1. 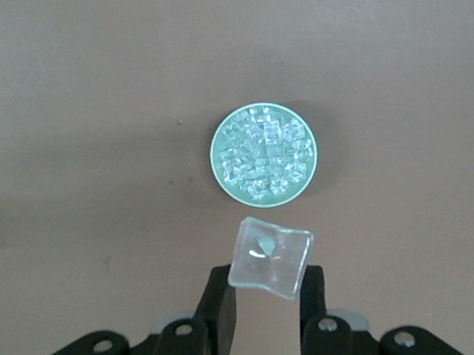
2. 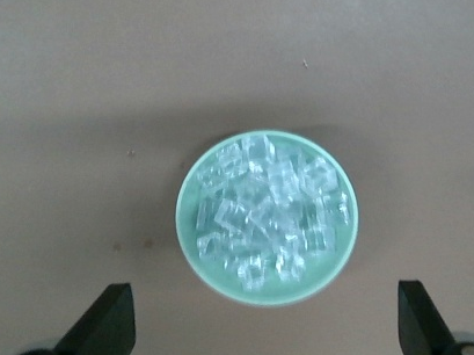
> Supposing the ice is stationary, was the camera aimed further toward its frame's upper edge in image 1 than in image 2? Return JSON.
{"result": "yes"}
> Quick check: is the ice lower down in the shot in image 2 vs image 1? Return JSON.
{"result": "no"}
